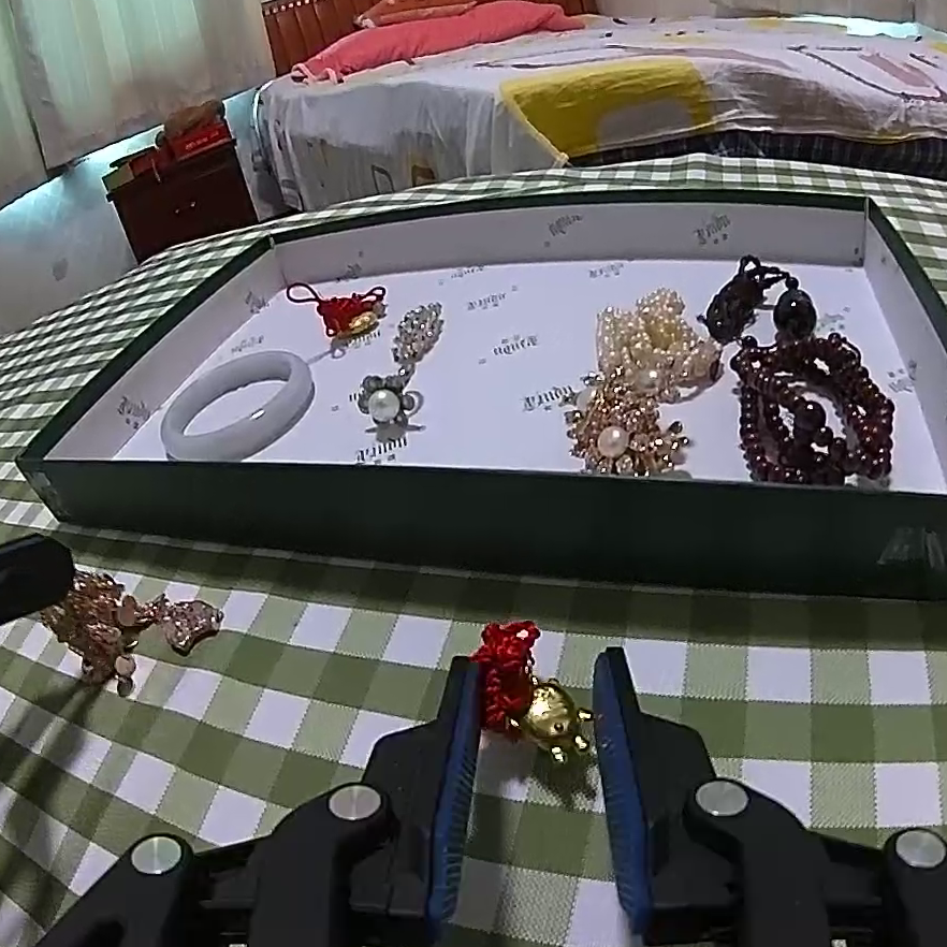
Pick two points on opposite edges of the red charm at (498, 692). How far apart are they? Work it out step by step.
Physical size ≈ 2.2 cm
Edge pixels: (494, 731), (507, 623)
Size in pixels = √((507 - 494)² + (731 - 623)²) = 109 px
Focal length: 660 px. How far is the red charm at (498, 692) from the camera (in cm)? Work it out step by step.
Depth = focal length · physical size / size in pixels = 660 · 2.2 / 109 = 13.3 cm
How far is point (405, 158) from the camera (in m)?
0.734
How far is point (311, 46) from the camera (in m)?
1.895
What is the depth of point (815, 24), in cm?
133.1
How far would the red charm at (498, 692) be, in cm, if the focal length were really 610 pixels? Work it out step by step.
Depth = focal length · physical size / size in pixels = 610 · 2.2 / 109 = 12.3 cm
